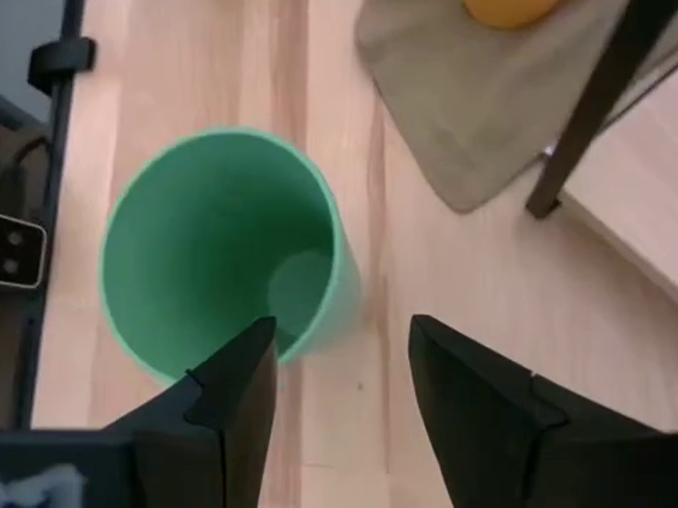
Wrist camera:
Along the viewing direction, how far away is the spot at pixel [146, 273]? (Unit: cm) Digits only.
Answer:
16.7
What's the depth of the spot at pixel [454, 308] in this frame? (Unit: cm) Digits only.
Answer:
24.5
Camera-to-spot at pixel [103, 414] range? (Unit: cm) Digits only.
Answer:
27.4
